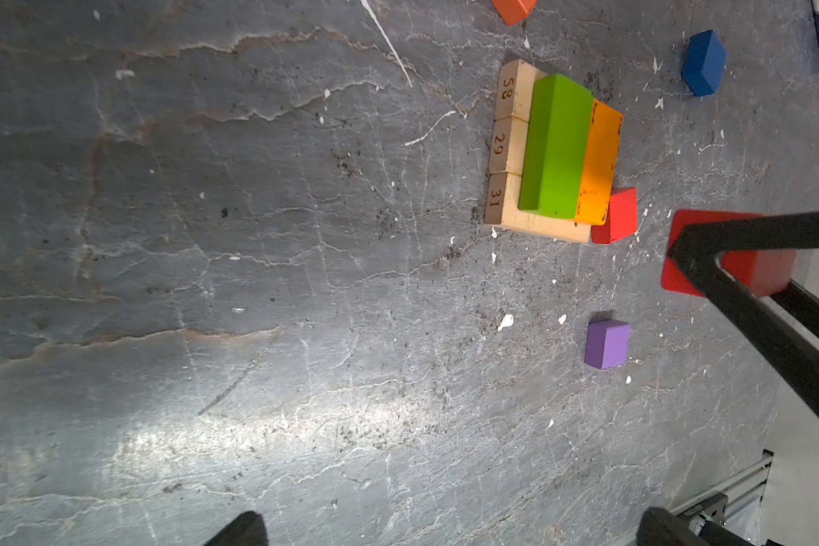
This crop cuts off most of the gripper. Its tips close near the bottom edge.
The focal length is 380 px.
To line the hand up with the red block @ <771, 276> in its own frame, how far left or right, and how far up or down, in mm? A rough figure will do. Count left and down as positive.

-130, -31

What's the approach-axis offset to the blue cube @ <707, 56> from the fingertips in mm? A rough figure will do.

268

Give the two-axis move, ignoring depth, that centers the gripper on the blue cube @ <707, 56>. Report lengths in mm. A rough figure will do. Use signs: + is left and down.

-190, -121

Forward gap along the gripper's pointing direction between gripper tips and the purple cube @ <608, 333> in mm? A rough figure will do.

175

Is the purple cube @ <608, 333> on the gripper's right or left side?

right

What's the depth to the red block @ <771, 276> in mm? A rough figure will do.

155

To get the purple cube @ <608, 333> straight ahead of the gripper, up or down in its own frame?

down

